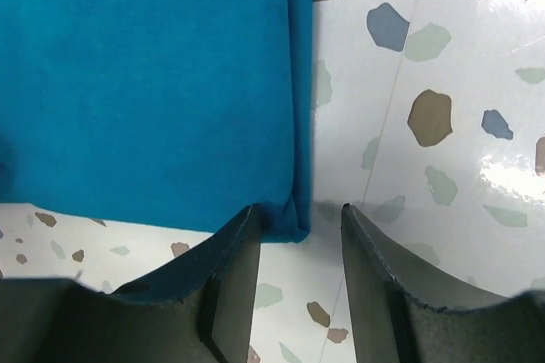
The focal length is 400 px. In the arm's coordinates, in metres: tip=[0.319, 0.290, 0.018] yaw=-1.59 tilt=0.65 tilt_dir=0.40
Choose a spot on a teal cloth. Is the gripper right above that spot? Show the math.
Teal cloth: at (143, 47)
Going straight down, the gripper lands at: (304, 210)
Gap right in the picture ≈ -0.062 m
Gap up in the picture ≈ 0.061 m
Picture right, in the arm's axes = (cos(yaw), sin(yaw)) = (cos(-1.59), sin(-1.59)) = (-0.019, -1.000)
Picture up, in the arm's axes = (-sin(yaw), cos(yaw)) = (1.000, -0.019)
Move = gap right · picture right + gap up · picture up = -0.062 · (-0.019, -1.000) + 0.061 · (1.000, -0.019) = (0.062, 0.061) m
Goal = tip + move = (0.319, 0.290) + (0.062, 0.061) = (0.381, 0.351) m
Distance to move = √(0.062² + 0.061²) = 0.087 m
Lined up (within 0.02 m)? 0.087 ≥ 0.02, so no
